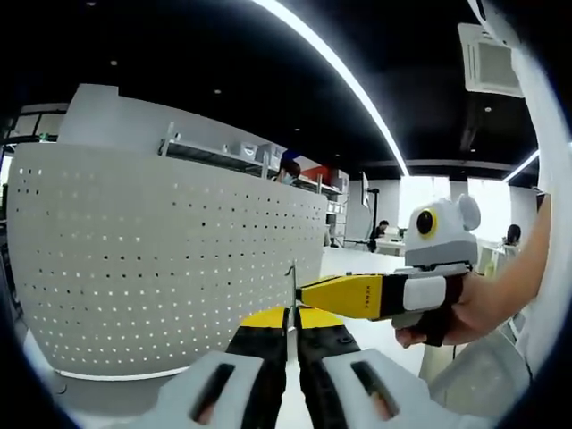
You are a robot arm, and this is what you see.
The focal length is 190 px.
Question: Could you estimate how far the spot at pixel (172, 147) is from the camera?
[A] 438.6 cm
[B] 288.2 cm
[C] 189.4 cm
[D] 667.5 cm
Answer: C

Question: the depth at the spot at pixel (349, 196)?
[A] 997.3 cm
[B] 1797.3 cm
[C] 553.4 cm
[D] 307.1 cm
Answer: C

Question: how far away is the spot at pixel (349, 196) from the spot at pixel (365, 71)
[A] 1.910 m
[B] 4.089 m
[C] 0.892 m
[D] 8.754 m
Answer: B

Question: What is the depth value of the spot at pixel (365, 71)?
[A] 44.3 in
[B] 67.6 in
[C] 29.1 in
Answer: B

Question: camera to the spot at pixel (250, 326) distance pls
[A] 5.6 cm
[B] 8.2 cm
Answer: B

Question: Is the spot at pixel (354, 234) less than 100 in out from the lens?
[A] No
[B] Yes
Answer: A

